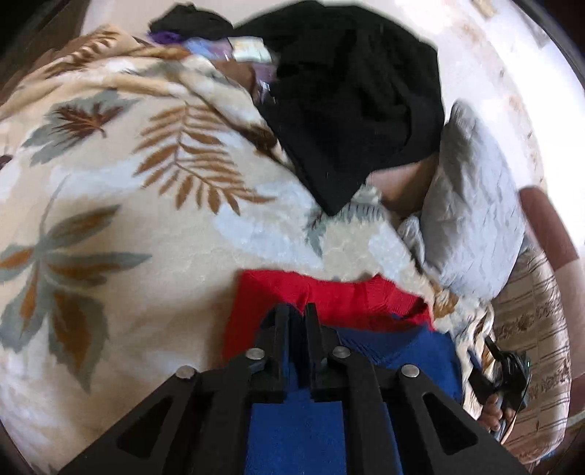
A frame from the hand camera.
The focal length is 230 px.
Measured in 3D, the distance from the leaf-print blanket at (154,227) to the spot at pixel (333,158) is 245 mm.
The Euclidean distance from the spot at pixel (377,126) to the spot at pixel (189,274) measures 314 mm.
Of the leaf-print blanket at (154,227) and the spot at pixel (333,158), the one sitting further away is the spot at pixel (333,158).
